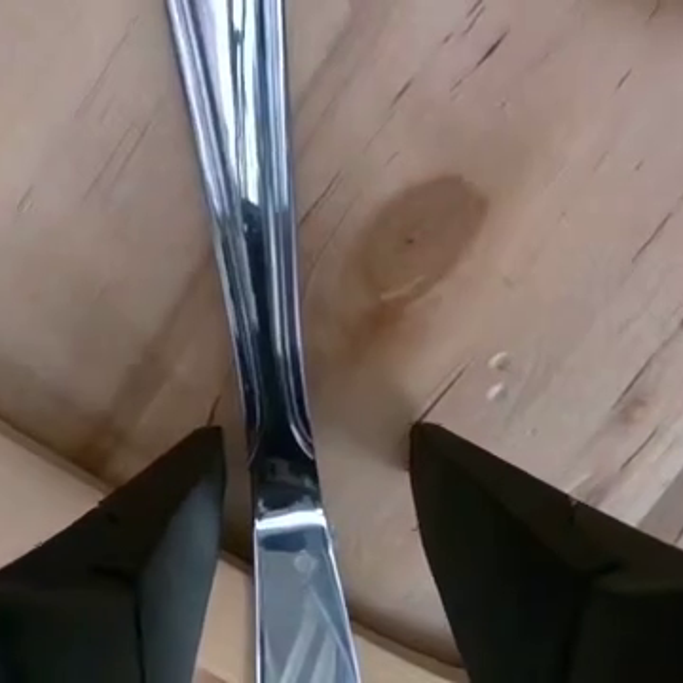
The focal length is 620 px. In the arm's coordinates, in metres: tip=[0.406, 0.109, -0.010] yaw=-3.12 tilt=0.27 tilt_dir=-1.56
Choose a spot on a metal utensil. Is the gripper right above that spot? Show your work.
Metal utensil: at (255, 342)
Going straight down, the gripper lands at: (325, 446)
Offset right in the image ≈ -0.013 m
Offset up in the image ≈ 0.019 m
Image right, in the arm's axes = (cos(yaw), sin(yaw)) = (cos(-3.12), sin(-3.12)) = (-1.000, -0.022)
Image up, in the arm's axes = (-sin(yaw), cos(yaw)) = (0.022, -1.000)
Move = offset right × image right + offset up × image up = -0.013 × (-1.000, -0.022) + 0.019 × (0.022, -1.000) = (0.013, -0.019) m
Target = tip + move = (0.406, 0.109) + (0.013, -0.019) = (0.419, 0.090) m
Length of the move = √(0.013² + (-0.019)²) = 0.023 m
Lined up (within 0.02 m)? 0.023 ≥ 0.02, so no
